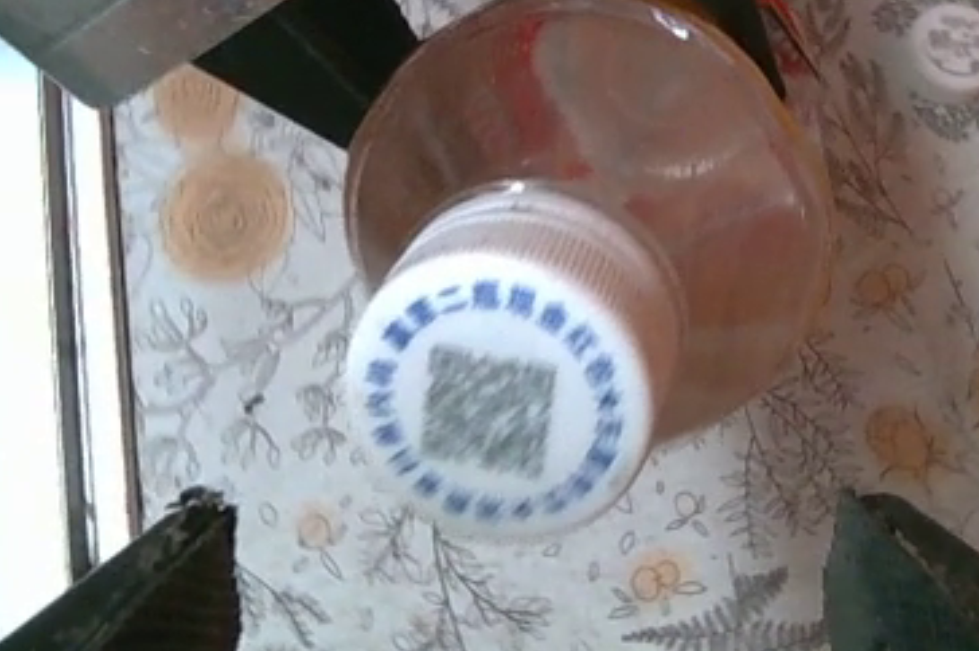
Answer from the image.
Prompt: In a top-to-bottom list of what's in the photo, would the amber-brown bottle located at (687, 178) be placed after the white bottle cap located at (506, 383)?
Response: no

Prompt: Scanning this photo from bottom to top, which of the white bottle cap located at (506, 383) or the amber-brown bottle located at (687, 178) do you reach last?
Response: the amber-brown bottle

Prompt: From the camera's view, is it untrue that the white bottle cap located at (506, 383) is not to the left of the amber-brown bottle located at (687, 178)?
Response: yes

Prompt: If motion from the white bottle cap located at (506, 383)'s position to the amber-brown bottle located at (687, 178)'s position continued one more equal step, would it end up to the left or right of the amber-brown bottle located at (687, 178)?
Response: right

